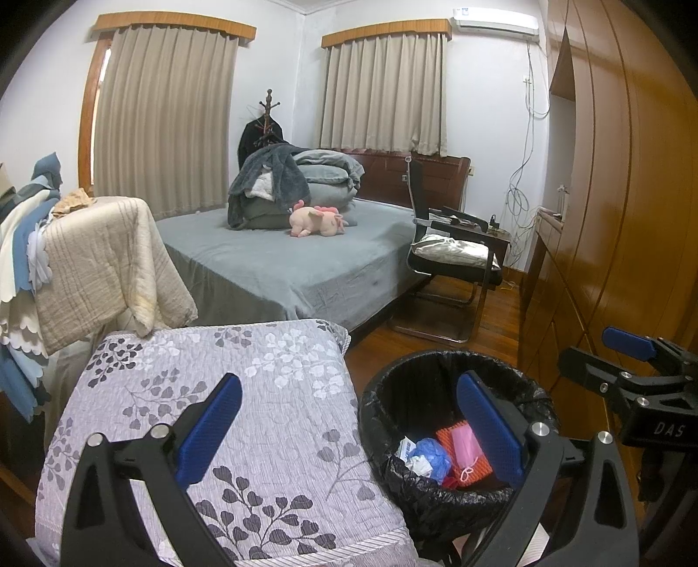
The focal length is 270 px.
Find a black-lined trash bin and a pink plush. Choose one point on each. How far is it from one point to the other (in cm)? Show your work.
Black-lined trash bin: at (410, 398), depth ≈ 47.5 cm
Pink plush: at (306, 221), depth ≈ 135.7 cm
Difference in the image plane ≈ 68.3 cm
Depth difference = 135.7 - 47.5 = 88.2 cm
Total distance = sqrt(difference in the image plane^2 + depth difference^2) = sqrt(68.3^2 + 88.2^2) = 111.6 cm
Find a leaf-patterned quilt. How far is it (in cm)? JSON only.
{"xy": [289, 487], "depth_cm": 26.7}
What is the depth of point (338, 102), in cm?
239.7
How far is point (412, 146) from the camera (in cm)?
224.3
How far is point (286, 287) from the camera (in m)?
0.846
